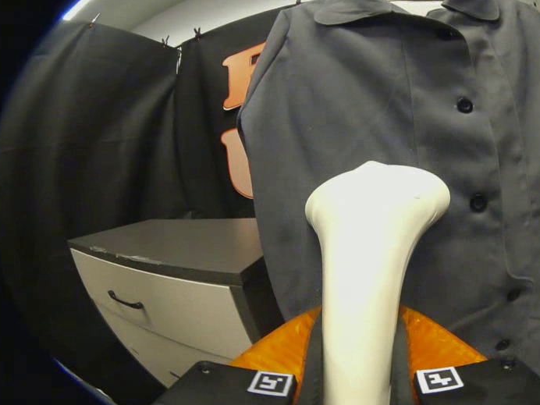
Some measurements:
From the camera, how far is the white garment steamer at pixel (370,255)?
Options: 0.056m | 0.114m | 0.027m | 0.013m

0.114m

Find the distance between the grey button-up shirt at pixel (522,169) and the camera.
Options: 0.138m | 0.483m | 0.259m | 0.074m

0.138m

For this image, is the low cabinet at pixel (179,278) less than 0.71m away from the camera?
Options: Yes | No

Yes

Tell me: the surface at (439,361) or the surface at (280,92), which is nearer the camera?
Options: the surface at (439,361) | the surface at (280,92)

the surface at (439,361)

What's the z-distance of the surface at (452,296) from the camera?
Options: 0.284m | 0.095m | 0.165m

0.165m

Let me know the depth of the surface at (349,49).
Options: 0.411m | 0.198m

0.198m

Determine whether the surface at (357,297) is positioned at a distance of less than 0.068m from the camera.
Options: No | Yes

No

